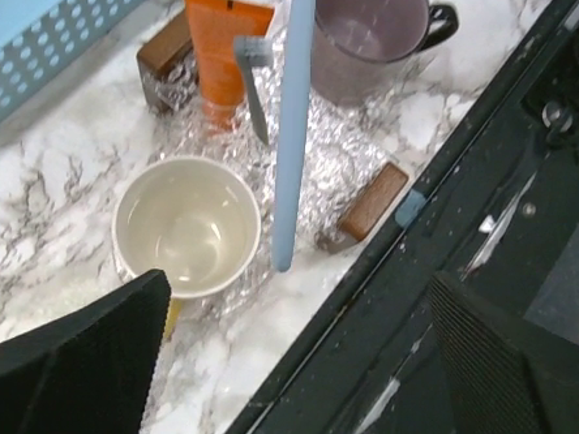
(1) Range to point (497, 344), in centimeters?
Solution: Approximately 9.1 centimeters.
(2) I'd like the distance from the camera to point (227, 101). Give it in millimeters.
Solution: Roughly 341 millimeters.
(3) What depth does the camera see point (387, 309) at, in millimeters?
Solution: 406 millimeters, roughly.
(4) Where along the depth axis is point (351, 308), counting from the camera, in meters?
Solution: Looks like 0.403 meters.
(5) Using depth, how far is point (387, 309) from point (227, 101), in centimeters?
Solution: My estimate is 20.3 centimeters.
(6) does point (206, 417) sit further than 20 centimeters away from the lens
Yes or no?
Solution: yes
